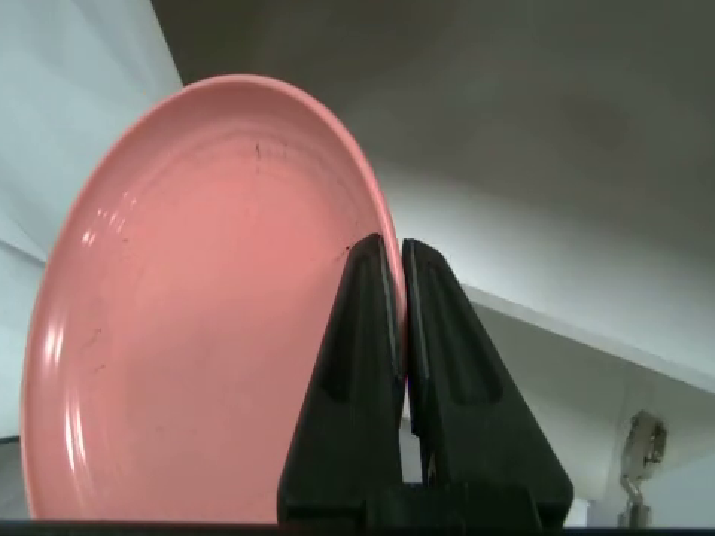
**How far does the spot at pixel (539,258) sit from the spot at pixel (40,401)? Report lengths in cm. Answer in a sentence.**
From the spot at pixel (40,401) to the spot at pixel (539,258) it is 27.3 centimeters.

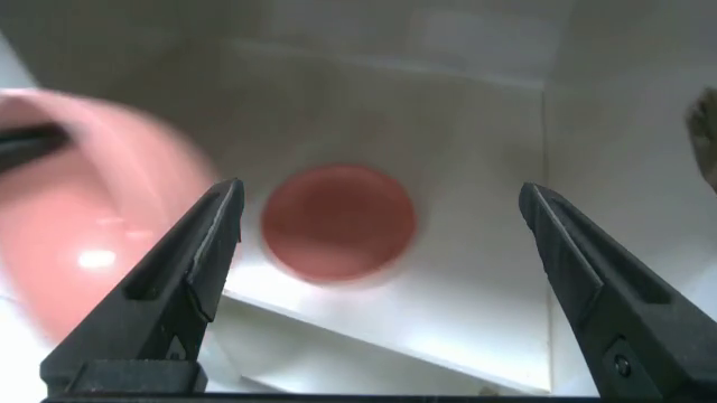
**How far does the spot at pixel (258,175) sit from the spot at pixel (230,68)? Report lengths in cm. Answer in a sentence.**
From the spot at pixel (230,68) to the spot at pixel (258,175) it is 30.3 centimeters.

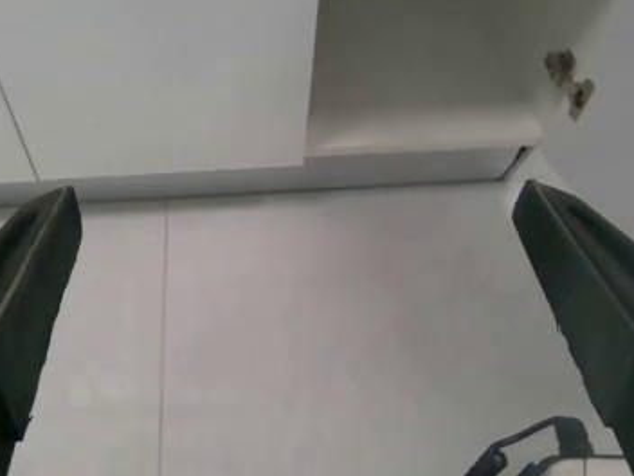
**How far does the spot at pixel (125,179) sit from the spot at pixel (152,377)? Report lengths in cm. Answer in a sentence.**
From the spot at pixel (152,377) to the spot at pixel (125,179) it is 30.4 centimeters.

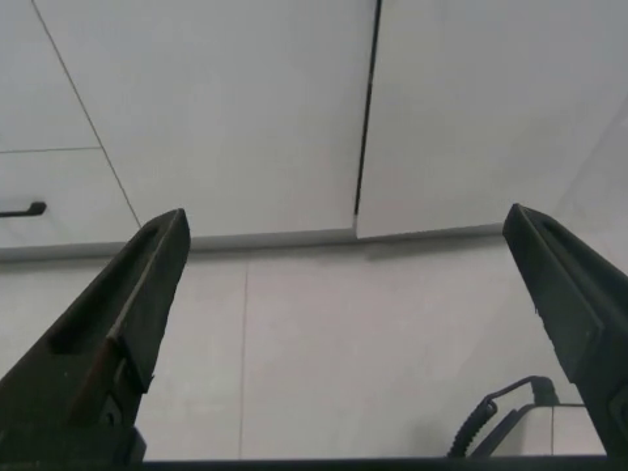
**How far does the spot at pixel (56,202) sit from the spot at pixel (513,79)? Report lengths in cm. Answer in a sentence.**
From the spot at pixel (513,79) to the spot at pixel (56,202) it is 70.3 centimeters.

